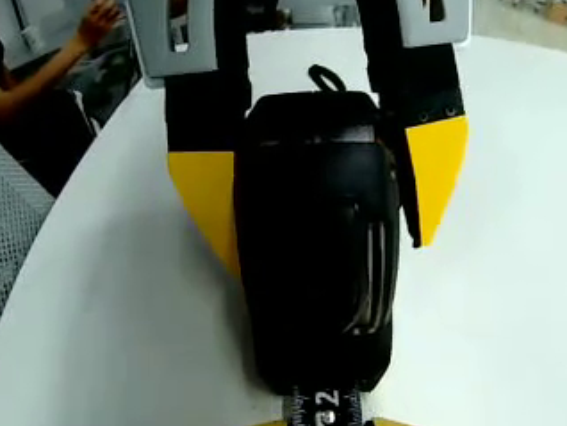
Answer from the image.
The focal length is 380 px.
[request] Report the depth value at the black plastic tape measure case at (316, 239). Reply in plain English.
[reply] From where the picture was taken, the black plastic tape measure case at (316, 239) is about 3.9 inches away.
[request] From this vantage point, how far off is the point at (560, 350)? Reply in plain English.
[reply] Relative to the camera, the point at (560, 350) sits at a depth of 5.0 inches.
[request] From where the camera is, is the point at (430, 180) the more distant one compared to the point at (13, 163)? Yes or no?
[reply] no
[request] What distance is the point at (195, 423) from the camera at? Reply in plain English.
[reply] The point at (195, 423) appears at a camera distance of 5.2 inches.
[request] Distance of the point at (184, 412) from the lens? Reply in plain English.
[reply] In this image, the depth of the point at (184, 412) is roughly 5.3 inches.
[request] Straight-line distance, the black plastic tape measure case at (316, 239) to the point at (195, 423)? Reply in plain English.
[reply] The distance from the black plastic tape measure case at (316, 239) to the point at (195, 423) is 3.7 inches.
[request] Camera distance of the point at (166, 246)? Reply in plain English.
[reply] The distance between the lens and the point at (166, 246) is 7.9 inches.
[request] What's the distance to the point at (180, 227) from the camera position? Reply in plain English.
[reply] The range from the camera to the point at (180, 227) is 8.2 inches.
